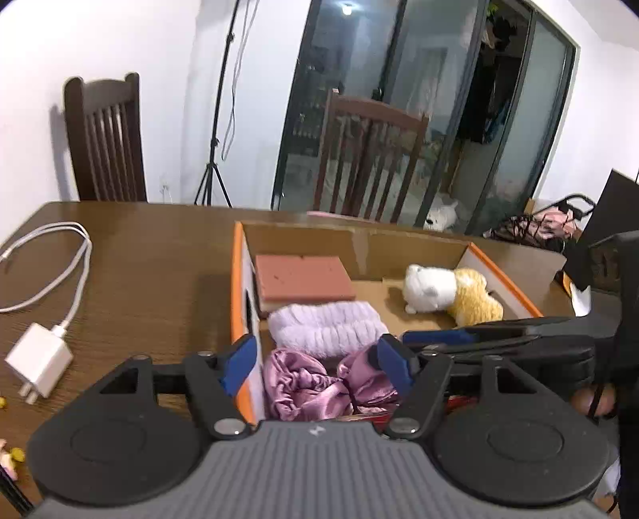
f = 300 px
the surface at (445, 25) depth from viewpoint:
4.6 feet
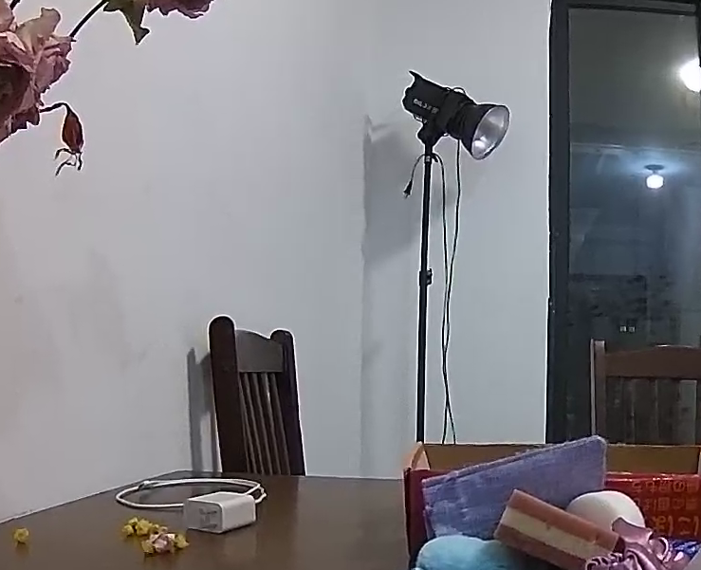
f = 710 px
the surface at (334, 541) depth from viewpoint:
1.9 feet
